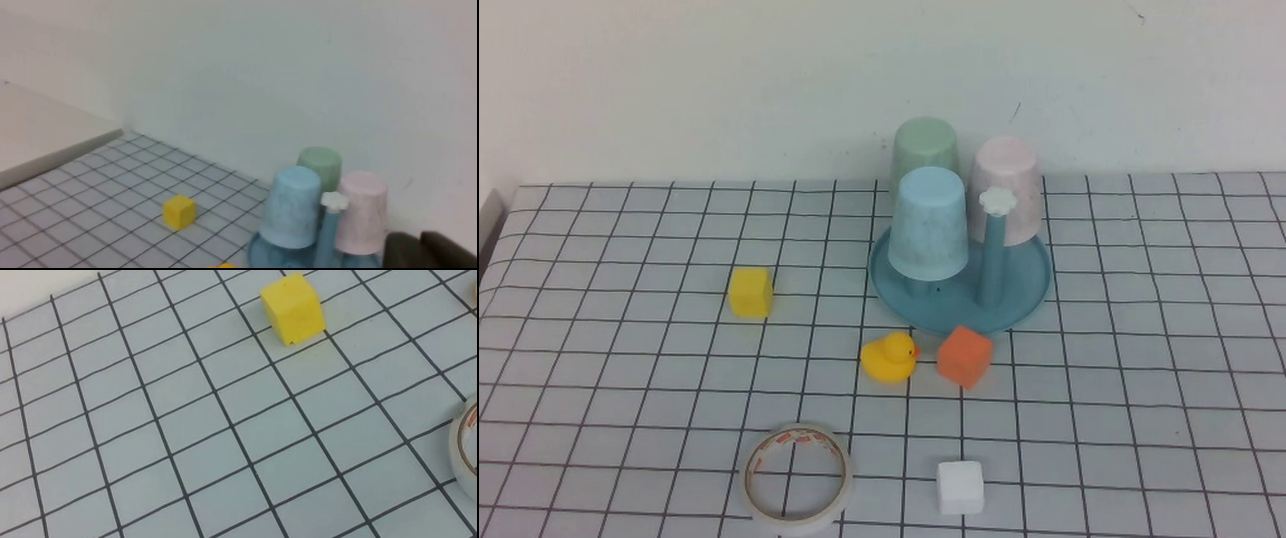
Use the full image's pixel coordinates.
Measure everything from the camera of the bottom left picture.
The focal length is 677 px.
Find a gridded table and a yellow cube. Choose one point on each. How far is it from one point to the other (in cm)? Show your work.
Gridded table: pixel (147, 506), depth ≈ 45.1 cm
Yellow cube: pixel (291, 307), depth ≈ 48.7 cm
Gap across the image ≈ 16.9 cm
Depth gap = 48.7 − 45.1 = 3.6 cm
Total distance = √(gap across the image² + depth gap²) = √(16.9² + 3.6²) = 17.3 cm
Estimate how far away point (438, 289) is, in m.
0.514
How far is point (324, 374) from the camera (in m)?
0.487
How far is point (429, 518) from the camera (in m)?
0.396
